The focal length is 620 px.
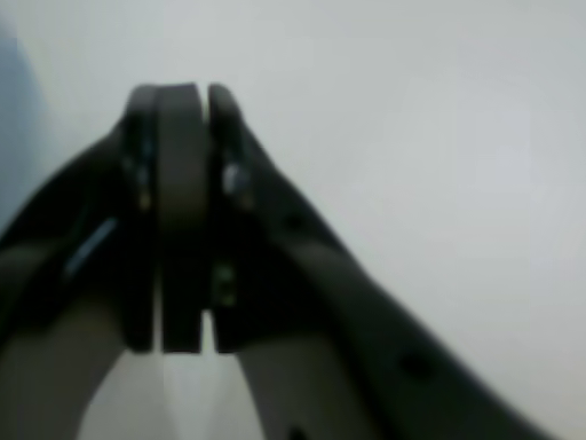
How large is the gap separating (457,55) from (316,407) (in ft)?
0.46

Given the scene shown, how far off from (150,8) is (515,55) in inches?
4.29

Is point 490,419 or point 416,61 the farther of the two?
point 416,61

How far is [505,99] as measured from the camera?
189mm

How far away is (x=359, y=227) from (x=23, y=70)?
4.55 inches

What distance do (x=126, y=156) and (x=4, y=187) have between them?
11.0cm

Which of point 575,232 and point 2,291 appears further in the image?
point 575,232

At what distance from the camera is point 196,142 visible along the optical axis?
10.2cm

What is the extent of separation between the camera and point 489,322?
185 mm

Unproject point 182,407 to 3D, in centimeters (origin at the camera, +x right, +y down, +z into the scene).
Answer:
(-3.2, 5.3, 17.8)

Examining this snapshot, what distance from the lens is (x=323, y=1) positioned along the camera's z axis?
7.45 inches

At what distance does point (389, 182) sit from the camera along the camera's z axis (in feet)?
0.61

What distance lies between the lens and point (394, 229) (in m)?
0.19

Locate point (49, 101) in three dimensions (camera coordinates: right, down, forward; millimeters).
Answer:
(-77, -37, 185)

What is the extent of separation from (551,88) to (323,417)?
146mm

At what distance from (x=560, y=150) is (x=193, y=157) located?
12.6cm

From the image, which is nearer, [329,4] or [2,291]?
[2,291]

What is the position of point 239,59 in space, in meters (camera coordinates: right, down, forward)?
(-0.017, -0.049, 0.187)

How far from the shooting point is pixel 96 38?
187 mm

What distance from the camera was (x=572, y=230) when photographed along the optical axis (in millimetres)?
188

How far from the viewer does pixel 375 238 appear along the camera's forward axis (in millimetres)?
185
